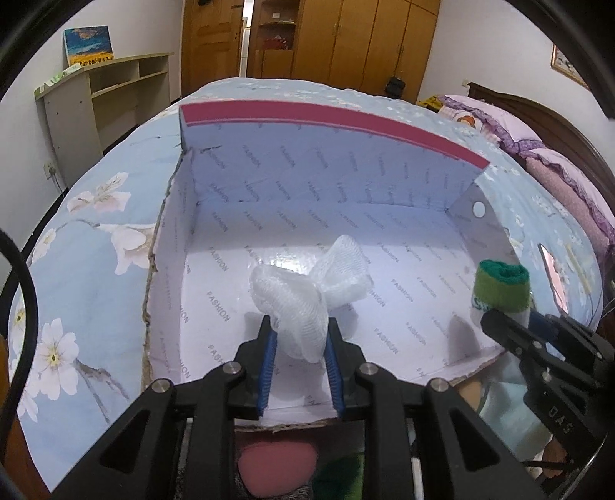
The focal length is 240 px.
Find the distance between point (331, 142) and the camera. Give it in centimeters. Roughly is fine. 16
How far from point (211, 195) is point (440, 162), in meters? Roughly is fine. 0.21
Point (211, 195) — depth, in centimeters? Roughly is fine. 18
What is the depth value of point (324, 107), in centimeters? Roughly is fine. 13
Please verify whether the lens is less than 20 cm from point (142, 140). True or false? false
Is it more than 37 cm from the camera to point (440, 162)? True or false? false
